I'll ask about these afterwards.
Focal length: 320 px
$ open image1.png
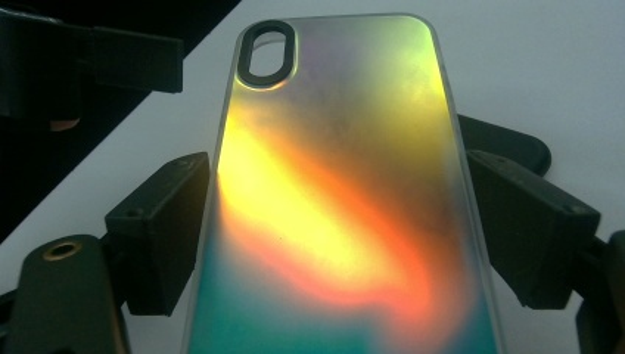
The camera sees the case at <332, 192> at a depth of 0.077 meters.
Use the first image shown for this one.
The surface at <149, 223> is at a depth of 0.065 meters.
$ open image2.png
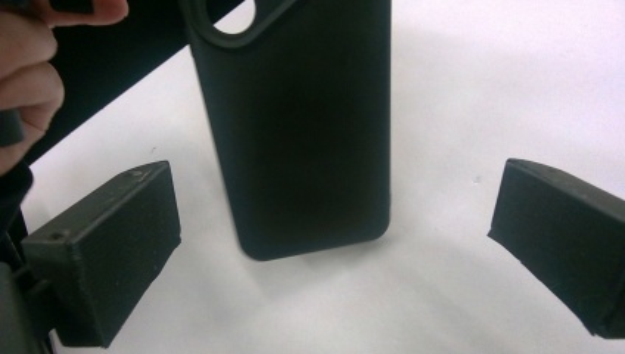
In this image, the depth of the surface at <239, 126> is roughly 0.129 meters.
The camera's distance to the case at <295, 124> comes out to 0.131 meters.
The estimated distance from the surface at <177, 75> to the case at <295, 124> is 0.315 meters.
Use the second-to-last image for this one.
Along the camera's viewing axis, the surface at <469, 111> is 0.179 meters out.
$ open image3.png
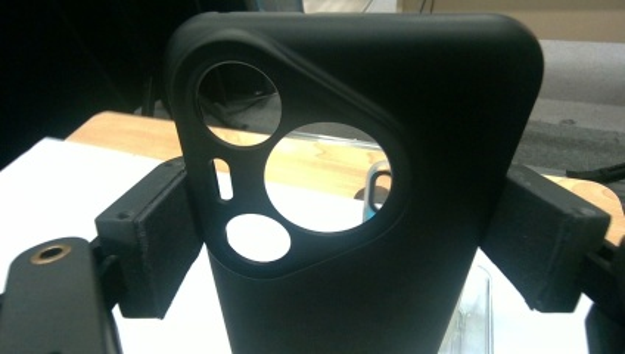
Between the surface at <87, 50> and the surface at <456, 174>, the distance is 1.482 meters.
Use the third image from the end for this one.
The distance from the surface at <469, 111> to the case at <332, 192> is 0.138 meters.
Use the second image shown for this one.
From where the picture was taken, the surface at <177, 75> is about 0.386 meters away.
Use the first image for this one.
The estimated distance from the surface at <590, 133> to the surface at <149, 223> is 0.178 meters.
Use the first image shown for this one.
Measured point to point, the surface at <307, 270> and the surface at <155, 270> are 0.033 meters apart.
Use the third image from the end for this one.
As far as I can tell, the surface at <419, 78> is 0.093 meters from the camera.
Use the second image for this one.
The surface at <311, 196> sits 0.146 meters from the camera.
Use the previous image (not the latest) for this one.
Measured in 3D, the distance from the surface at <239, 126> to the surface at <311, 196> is 0.045 meters.
